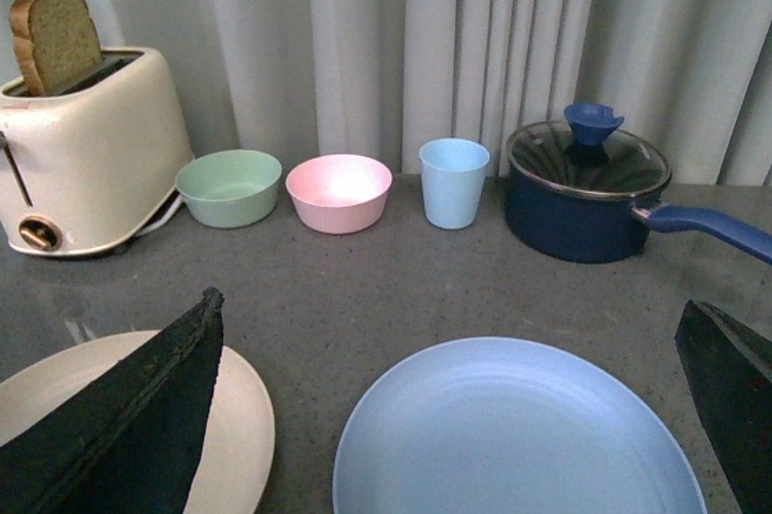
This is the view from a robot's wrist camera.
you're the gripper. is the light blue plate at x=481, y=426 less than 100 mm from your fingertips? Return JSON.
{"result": false}
